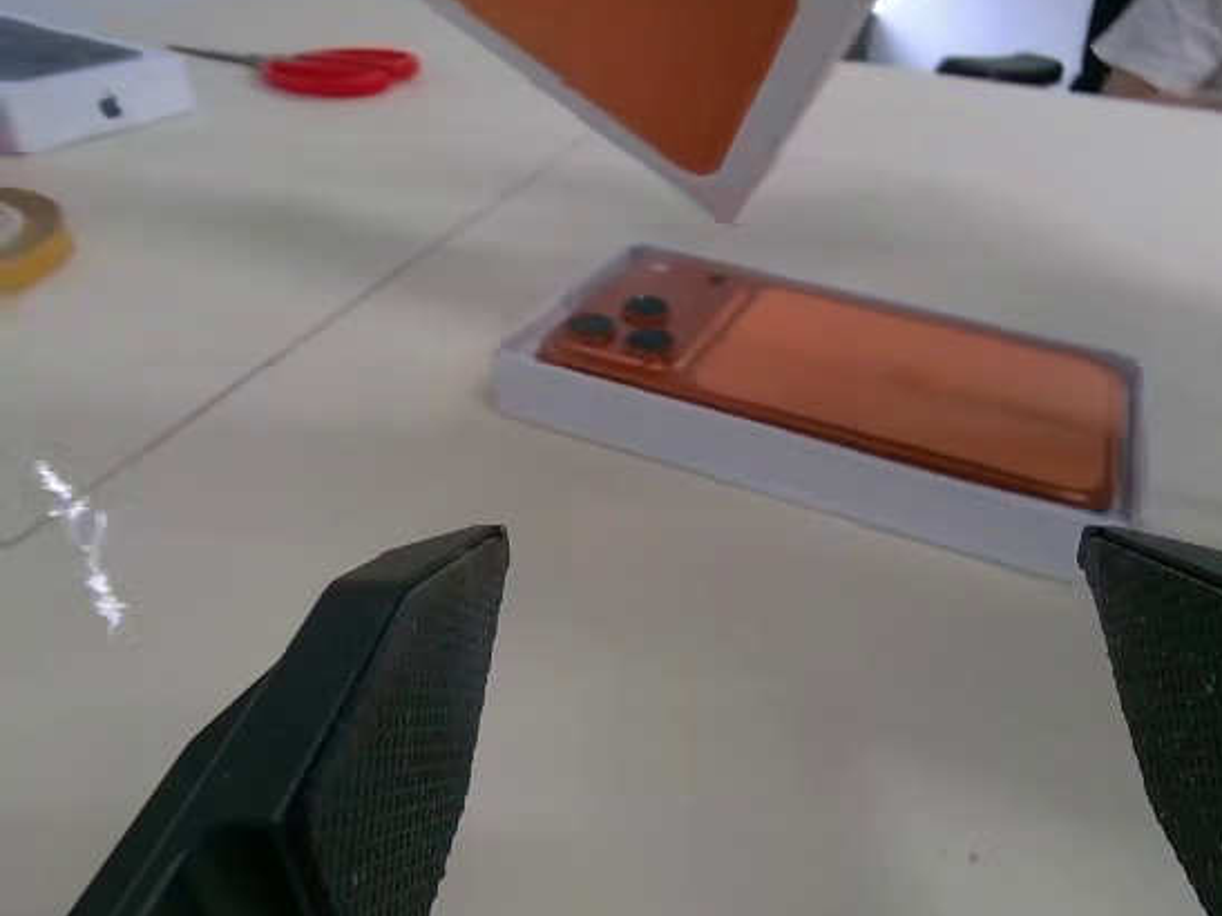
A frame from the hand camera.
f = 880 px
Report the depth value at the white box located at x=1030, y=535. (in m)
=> 0.215m or so.
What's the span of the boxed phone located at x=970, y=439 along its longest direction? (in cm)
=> About 17.6cm, I think.
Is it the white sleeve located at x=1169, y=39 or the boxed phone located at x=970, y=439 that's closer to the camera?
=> The boxed phone is closer to the camera.
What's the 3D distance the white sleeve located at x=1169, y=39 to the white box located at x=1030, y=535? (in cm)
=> 90.5cm
